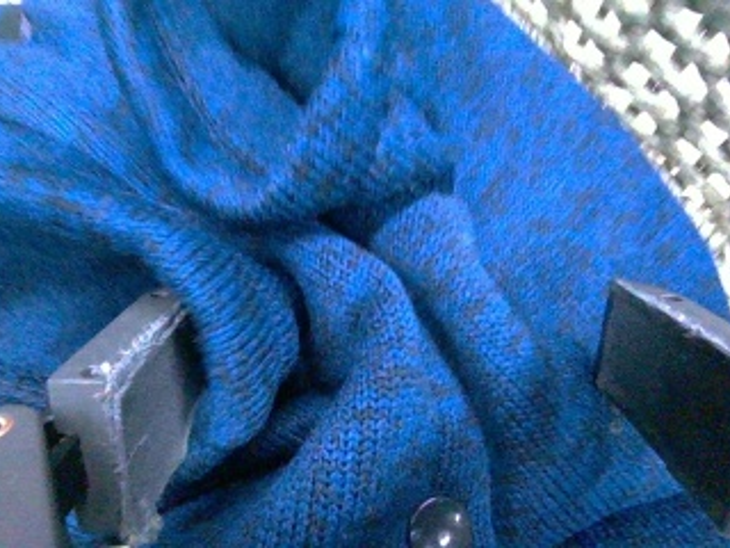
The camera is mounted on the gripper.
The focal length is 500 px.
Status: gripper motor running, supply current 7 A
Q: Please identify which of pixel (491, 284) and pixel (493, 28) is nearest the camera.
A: Pixel (491, 284).
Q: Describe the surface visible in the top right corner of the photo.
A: It is a chunky, coarsely woven surface in white and grey, like a rug or mat.
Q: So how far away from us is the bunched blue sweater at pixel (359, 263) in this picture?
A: ~9.7 cm.
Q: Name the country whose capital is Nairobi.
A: Kenya
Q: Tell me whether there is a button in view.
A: Yes, there is.
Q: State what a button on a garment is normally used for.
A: It is used to fasten parts of the garment together.
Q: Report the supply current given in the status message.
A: The supply current is 7 A.
